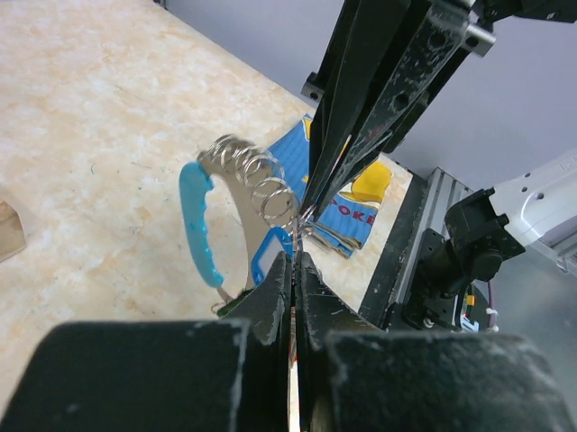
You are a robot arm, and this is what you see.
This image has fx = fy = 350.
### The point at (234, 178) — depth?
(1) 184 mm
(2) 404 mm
(1)

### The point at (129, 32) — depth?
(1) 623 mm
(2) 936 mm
(1)

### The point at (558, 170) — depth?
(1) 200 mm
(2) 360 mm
(2)

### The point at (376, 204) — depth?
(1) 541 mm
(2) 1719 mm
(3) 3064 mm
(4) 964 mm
(1)

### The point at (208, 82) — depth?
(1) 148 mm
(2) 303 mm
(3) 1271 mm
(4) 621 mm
(4)

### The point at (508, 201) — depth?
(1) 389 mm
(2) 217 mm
(1)

